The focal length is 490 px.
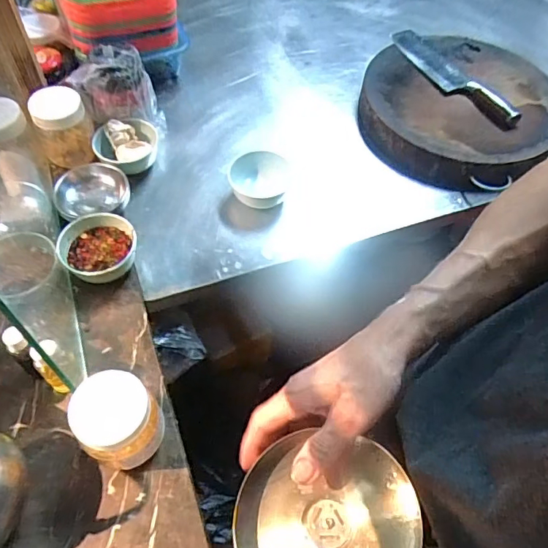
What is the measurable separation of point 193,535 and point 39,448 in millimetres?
199

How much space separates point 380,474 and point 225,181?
52.8 cm

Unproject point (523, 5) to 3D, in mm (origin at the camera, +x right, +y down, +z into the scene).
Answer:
(593, -638, 1158)

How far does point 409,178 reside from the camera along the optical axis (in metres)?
0.815

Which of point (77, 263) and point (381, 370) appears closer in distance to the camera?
point (381, 370)

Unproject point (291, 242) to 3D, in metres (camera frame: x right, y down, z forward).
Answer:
(0.027, -0.049, 0.745)

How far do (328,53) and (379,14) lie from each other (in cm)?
19.8

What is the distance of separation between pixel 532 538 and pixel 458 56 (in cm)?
90.6

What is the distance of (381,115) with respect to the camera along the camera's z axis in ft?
2.703

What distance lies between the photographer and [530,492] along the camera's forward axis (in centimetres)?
24.3

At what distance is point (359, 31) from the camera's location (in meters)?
1.053

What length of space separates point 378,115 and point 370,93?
0.062 m

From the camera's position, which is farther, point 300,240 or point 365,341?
point 300,240

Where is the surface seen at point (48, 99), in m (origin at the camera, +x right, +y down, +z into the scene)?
(-0.332, -0.257, 0.718)

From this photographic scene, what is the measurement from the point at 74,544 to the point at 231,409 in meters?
0.688

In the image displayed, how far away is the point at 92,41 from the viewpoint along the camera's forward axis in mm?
817

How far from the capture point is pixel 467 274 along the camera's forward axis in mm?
390

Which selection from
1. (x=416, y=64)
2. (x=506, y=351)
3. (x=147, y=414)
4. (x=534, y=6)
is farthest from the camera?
(x=534, y=6)

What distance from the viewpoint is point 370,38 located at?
3.411ft

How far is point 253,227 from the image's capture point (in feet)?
2.465

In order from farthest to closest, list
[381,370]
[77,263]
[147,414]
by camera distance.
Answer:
[77,263] → [147,414] → [381,370]

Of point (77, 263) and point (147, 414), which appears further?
point (77, 263)

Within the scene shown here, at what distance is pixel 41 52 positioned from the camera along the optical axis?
2.602 feet
